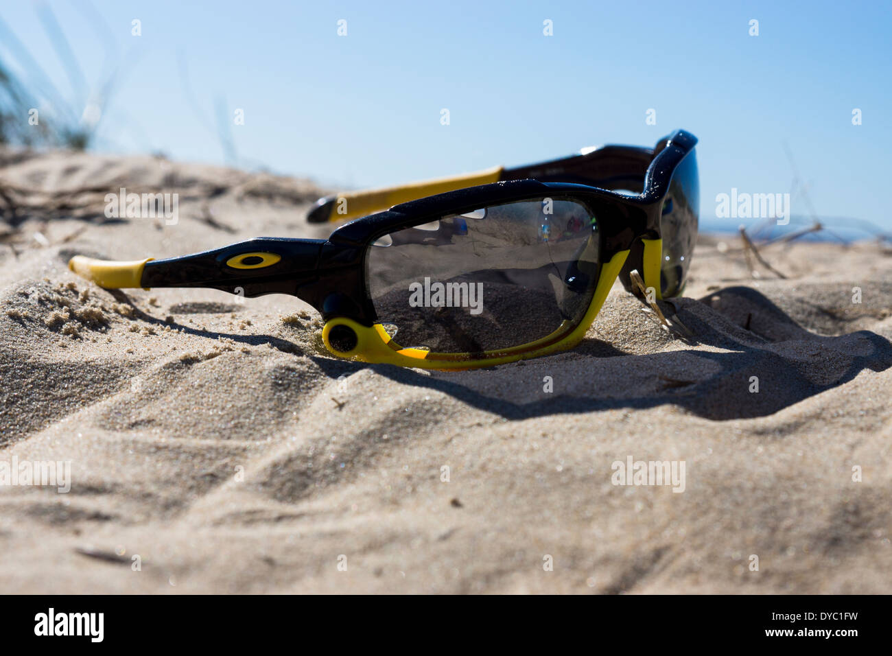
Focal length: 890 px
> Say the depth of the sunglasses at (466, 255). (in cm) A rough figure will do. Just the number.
24
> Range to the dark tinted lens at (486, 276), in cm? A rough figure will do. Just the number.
24
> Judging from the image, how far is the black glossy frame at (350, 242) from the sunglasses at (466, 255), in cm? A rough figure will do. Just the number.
3
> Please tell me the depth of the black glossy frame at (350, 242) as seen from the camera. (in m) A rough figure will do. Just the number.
0.23
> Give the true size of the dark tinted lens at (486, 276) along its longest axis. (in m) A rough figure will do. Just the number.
0.06
